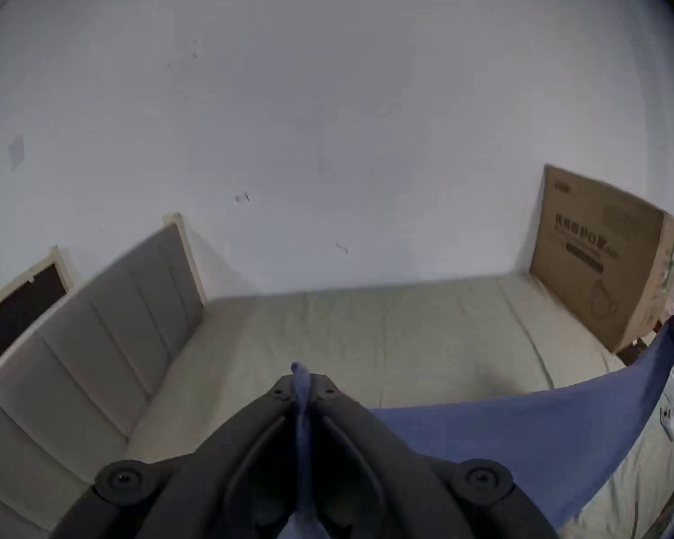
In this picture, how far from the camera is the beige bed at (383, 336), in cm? 73.9 cm
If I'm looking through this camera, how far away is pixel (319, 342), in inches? 28.7 in
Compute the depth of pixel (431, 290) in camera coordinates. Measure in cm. 95.2 cm
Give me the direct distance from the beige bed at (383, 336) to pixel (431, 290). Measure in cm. 33.4 cm
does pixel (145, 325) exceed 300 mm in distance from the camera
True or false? true
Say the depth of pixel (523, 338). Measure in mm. 666 mm
